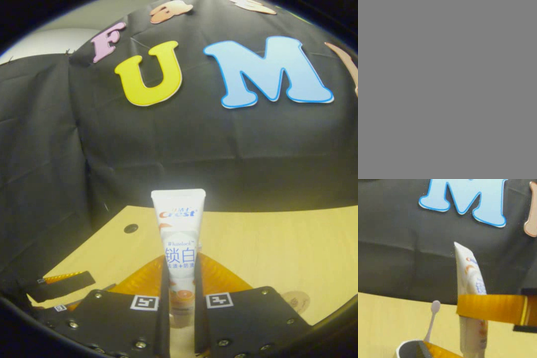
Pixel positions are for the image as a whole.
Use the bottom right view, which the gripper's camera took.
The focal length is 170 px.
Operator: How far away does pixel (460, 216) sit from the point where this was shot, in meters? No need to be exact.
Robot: 0.63 meters.
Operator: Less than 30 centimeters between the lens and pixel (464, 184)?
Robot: No.
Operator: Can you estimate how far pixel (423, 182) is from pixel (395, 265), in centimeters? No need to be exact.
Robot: 37 centimeters.
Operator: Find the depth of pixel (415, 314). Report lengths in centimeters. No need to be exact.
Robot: 52 centimeters.
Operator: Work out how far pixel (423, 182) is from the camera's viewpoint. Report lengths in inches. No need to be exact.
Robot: 21 inches.
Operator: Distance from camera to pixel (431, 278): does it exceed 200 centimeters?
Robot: No.
